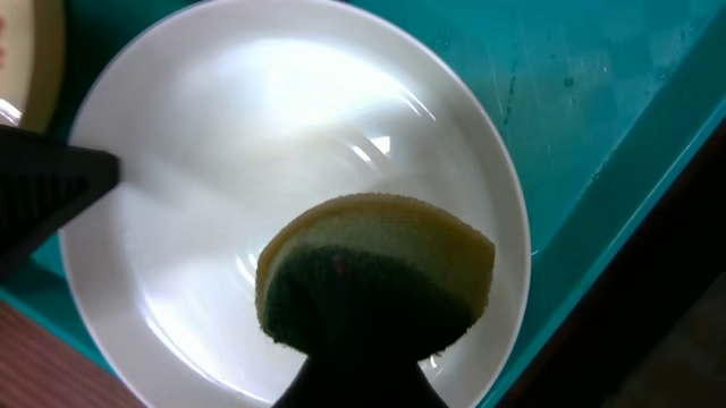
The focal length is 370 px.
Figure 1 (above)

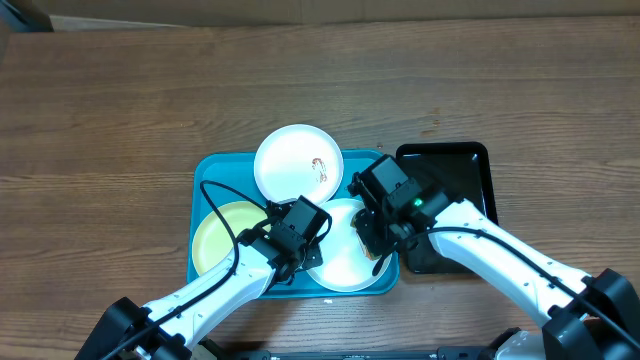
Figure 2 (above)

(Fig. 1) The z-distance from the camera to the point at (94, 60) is 16 centimeters.
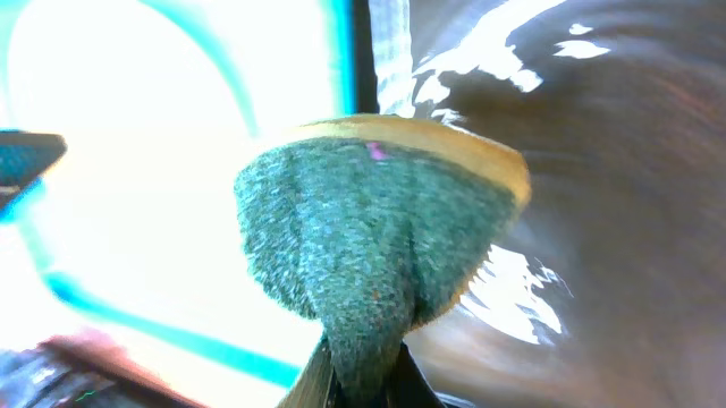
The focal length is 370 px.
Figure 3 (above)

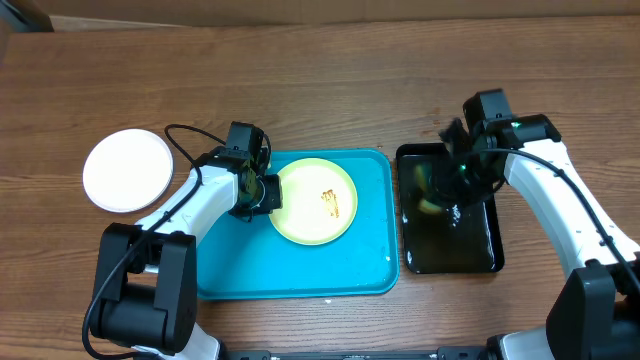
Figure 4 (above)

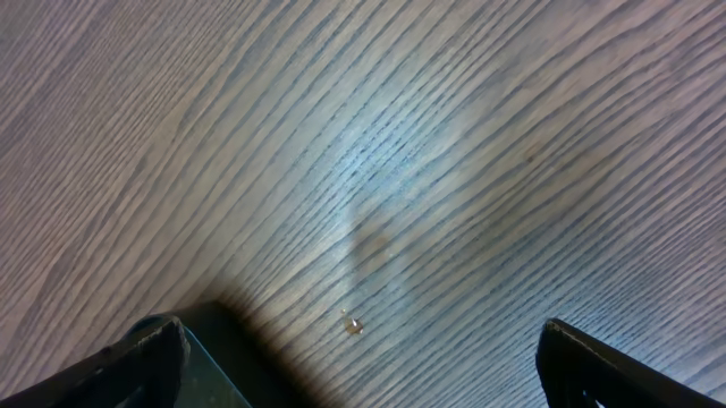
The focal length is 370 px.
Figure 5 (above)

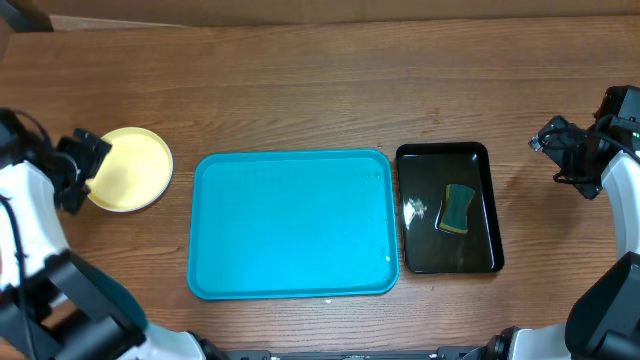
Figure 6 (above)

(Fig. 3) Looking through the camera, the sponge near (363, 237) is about 7 centimeters away.
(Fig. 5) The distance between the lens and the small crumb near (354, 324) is 21 centimeters.
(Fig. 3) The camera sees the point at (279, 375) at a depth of 30 centimeters.
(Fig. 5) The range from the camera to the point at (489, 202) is 19 centimeters.
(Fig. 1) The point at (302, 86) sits 15 centimeters from the camera.
